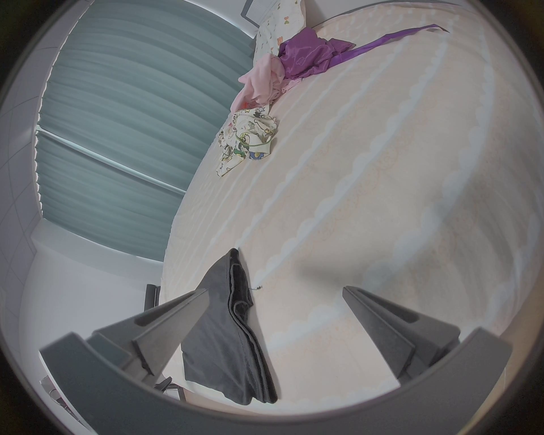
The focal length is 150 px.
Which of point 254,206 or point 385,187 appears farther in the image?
point 254,206

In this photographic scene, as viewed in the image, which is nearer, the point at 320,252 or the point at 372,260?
the point at 372,260

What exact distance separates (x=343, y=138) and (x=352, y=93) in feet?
0.295

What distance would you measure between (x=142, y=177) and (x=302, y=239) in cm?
194.3

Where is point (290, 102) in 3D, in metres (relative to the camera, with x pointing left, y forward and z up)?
(-0.042, 0.278, 0.260)

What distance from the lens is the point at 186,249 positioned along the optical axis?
20.48 inches

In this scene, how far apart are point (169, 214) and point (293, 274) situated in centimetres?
212.7

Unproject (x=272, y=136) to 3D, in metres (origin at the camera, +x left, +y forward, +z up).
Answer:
(-0.001, 0.271, 0.163)

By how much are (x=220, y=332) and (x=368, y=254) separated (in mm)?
216

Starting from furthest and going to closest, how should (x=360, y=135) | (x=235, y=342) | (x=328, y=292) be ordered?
1. (x=235, y=342)
2. (x=360, y=135)
3. (x=328, y=292)

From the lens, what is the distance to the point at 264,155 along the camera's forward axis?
26.8cm

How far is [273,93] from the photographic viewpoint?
0.329 metres

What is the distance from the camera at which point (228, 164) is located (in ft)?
1.264

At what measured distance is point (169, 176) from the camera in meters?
1.433

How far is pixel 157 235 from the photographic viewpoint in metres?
1.862

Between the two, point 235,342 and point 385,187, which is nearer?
point 385,187

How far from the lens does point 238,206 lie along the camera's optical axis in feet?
0.924

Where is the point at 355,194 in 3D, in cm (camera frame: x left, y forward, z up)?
(-7.4, 11.8, 2.0)

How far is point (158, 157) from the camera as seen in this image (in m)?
1.257

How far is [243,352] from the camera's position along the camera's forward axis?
134mm

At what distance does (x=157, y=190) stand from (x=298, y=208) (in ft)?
6.388

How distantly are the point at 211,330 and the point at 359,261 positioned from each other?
233 millimetres

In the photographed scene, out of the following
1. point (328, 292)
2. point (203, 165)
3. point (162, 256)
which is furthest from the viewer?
point (162, 256)
